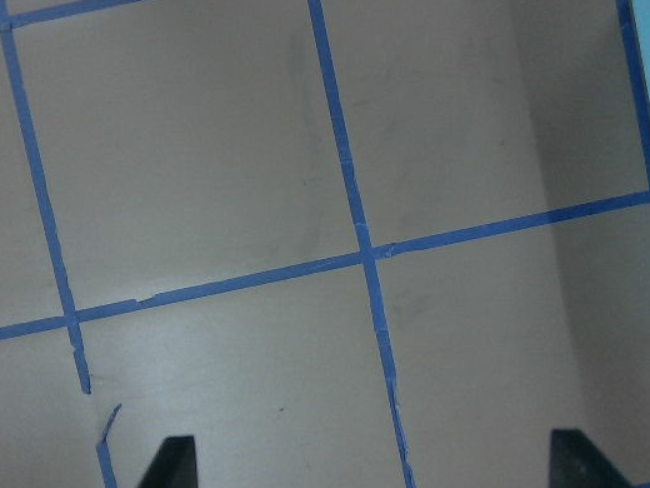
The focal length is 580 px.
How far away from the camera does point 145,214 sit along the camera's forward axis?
0.465 metres

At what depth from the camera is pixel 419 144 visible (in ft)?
1.508

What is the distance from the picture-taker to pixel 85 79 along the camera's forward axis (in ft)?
1.497

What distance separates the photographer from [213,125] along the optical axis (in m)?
0.459

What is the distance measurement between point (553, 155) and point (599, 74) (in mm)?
72

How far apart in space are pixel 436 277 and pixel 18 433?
0.366m

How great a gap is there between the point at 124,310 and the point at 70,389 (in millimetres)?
80

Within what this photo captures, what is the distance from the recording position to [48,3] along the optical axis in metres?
0.451

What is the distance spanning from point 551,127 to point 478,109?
0.060 m

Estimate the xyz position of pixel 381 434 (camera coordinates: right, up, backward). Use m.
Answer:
(0.047, -0.157, -0.480)

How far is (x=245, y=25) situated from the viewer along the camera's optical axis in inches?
17.82

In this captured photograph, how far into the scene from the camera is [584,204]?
1.520 feet

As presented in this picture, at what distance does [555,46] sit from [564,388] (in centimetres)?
27.4

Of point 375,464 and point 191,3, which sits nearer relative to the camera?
point 191,3

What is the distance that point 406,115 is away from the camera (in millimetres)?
458

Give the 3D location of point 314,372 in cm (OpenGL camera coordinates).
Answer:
(-0.9, -10.4, -47.6)

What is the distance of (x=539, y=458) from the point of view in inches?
18.95

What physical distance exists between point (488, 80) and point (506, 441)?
0.958 ft

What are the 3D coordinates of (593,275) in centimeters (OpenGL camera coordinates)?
(21.6, -2.6, -46.8)
